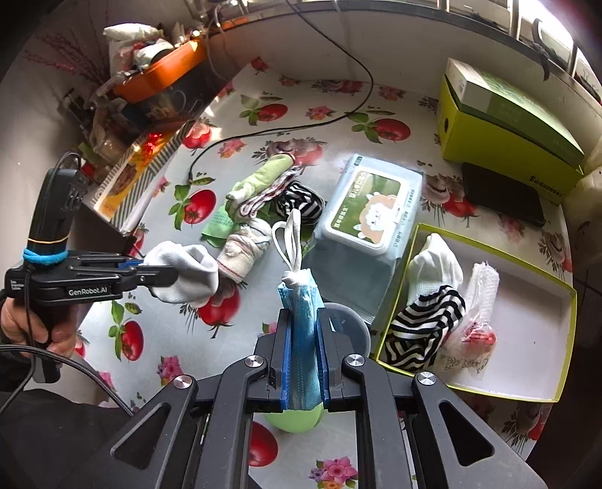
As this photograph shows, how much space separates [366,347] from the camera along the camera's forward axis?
170mm

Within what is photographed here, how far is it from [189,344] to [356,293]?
8.78 inches

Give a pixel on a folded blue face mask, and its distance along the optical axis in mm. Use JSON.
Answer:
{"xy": [303, 324], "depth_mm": 106}

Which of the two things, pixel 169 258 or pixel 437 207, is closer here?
pixel 169 258

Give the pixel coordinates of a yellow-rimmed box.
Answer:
(527, 312)

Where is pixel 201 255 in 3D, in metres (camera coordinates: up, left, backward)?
(0.001, 0.100, -0.220)

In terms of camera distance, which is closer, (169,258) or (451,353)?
(451,353)

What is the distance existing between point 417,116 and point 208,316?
492 mm

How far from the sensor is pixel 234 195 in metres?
0.249

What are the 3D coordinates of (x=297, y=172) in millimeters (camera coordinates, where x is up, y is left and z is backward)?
(125, 4, -332)

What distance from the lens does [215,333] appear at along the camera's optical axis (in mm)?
264

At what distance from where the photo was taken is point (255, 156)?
0.369 metres

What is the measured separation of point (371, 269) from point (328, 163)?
0.655 ft

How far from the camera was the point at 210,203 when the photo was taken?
0.350 metres

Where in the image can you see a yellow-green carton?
[495,145]

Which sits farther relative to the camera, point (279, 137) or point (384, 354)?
point (279, 137)

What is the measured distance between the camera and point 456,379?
7.12 inches

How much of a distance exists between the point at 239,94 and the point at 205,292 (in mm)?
450

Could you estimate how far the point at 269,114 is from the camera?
41.8 cm

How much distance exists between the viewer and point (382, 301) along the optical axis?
20.3cm
